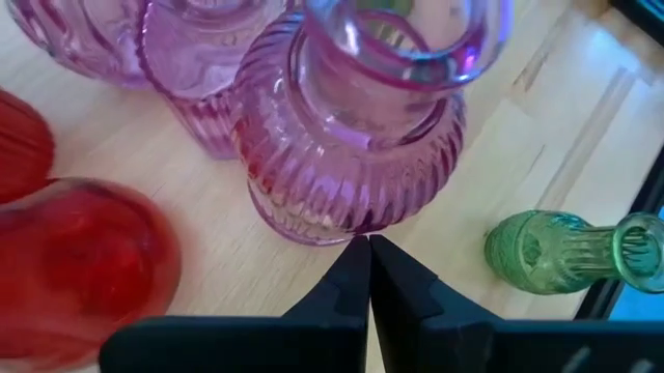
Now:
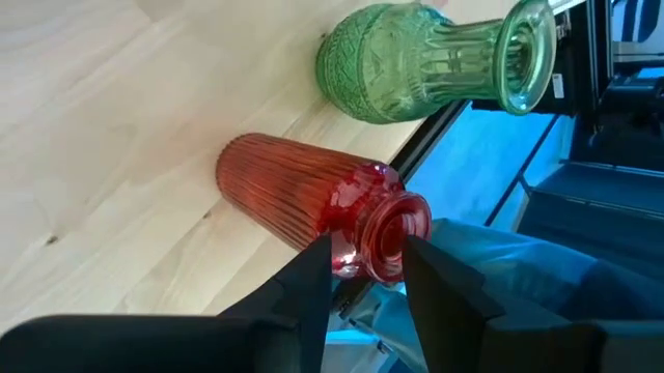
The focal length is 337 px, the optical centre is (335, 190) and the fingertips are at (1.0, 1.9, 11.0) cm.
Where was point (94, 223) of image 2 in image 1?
out of view
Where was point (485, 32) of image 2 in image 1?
[603, 234]
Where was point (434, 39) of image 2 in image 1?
[570, 238]
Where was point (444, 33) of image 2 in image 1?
[576, 234]
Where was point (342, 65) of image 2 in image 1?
[505, 255]
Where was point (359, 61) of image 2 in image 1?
[516, 252]
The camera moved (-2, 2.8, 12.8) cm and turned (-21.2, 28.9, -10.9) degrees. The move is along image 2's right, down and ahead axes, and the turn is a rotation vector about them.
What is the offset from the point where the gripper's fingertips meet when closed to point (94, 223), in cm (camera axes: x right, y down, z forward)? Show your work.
Same point in image 1: out of view, so can't triangulate
Estimated depth ≈ 17.8 cm
Right of the camera ≈ -12.9 cm
Down from the camera ≈ 1.8 cm
From the fingertips = (right, down, depth) - fingertips = (-12.9, 1.8, 17.8) - (1.0, 1.9, 11.0) = (-13.9, -0.1, 6.8) cm
Between the fingers? no
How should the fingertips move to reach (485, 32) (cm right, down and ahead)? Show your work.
Same point in image 1: (603, 234)
Lens distortion: small
With the camera's turn undone = (603, 234) rotated by (21.2, -28.9, 10.9) degrees = (393, 136)
Shift in y = 136 - 32 = 104 px
Pixels from centre = 136 - 190 = -54 px
Depth = (focal length * move down - pixels from centre * move ahead) / shift = (337 * 2.8 - (-54) * 12.8) / 104 = (943.6 - (-691.2)) / 104 = 1634.8 / 104 = 15.7 cm
Right of the camera = (x - centre x) * depth / focal length = (485 - 335) * 15.7 / 337 = 7.0 cm
Down from the camera = (y - centre y) * depth / focal length = (32 - 190) * 15.7 / 337 = -7.4 cm
From the fingertips = (right, down, depth) - fingertips = (7.0, -7.4, 15.7) - (1.0, 1.9, 11.0) = (6.0, -9.3, 4.7) cm
Between the fingers? no
